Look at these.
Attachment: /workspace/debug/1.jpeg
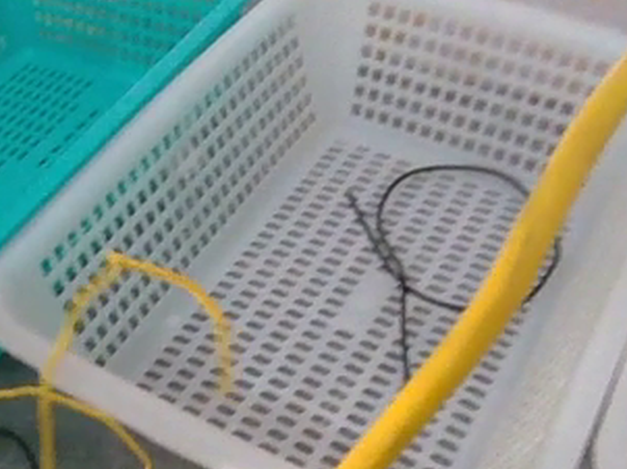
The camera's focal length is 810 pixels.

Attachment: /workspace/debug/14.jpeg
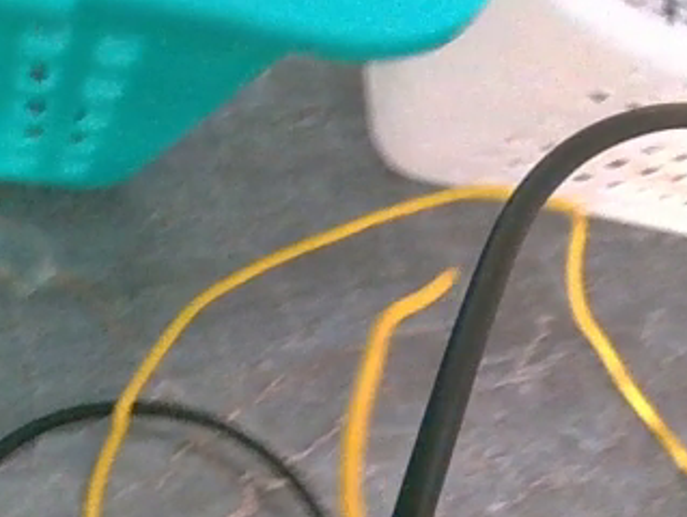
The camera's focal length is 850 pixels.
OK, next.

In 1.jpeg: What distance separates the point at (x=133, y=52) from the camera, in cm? 62.5
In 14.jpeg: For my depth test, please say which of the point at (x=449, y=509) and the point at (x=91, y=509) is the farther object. point at (x=449, y=509)
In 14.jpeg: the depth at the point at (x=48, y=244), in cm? 19.6
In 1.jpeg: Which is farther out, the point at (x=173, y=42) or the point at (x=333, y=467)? point at (x=173, y=42)
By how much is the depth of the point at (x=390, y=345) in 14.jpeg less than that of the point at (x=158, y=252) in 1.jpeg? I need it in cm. 23.1
